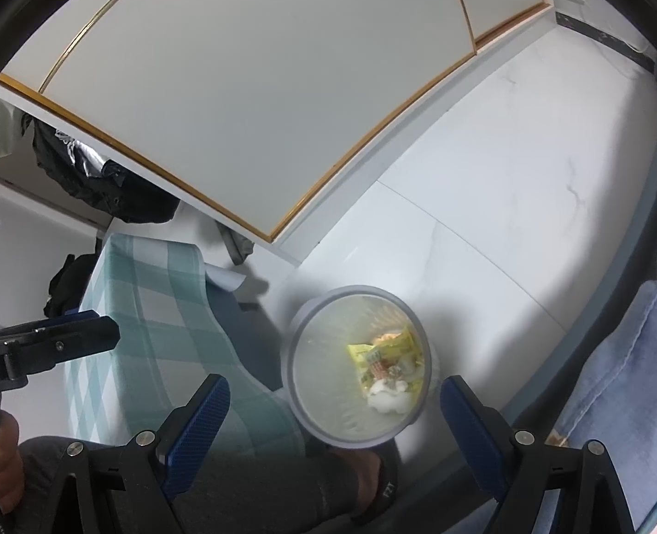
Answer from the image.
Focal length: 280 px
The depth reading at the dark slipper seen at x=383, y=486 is 33.5 centimetres.
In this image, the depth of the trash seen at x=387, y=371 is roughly 46.5 centimetres.
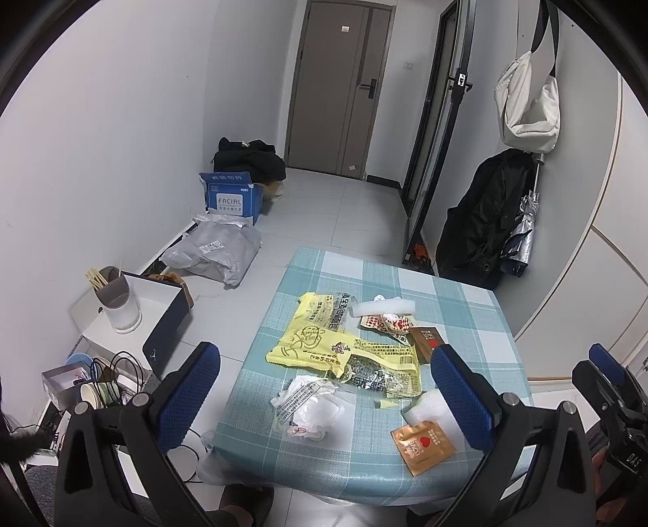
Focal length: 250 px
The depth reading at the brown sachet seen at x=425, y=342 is 32.9 centimetres.
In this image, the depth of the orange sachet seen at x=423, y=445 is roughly 22.1 centimetres.
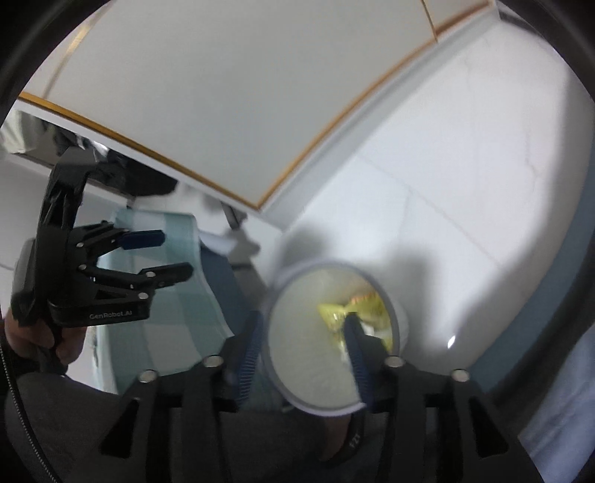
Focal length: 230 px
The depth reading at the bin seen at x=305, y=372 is 34.8 centimetres.
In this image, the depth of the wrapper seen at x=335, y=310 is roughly 43.6 centimetres.
